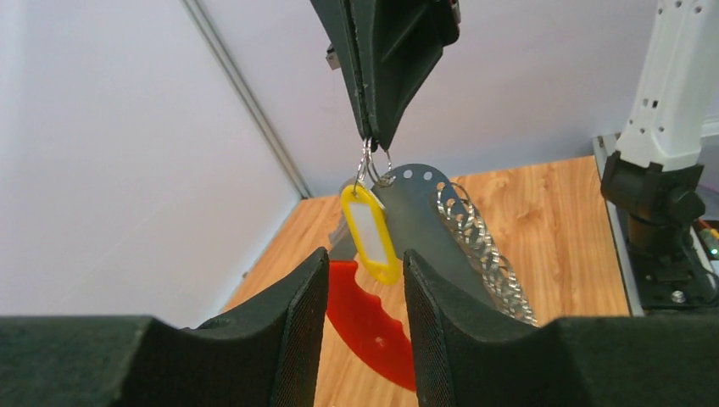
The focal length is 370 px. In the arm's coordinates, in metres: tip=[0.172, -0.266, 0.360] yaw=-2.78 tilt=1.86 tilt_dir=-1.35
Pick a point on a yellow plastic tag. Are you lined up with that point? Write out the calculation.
Yellow plastic tag: at (370, 234)
Where the gripper would land if it went straight down: below the image
Error right in the image ≈ 0.001 m
Error up in the image ≈ 0.018 m
Image right, in the arm's axes = (cos(yaw), sin(yaw)) = (cos(-2.78), sin(-2.78)) = (-0.935, -0.354)
Image up, in the arm's axes = (-sin(yaw), cos(yaw)) = (0.354, -0.935)
Move = error right × image right + error up × image up = 0.001 × (-0.935, -0.354) + 0.018 × (0.354, -0.935) = (0.005, -0.017) m
Target = tip + move = (0.172, -0.266) + (0.005, -0.017) = (0.177, -0.283) m
Distance to move = √(0.005² + (-0.017)²) = 0.018 m
Lined up (within 0.02 m)? 0.018 < 0.02, so yes
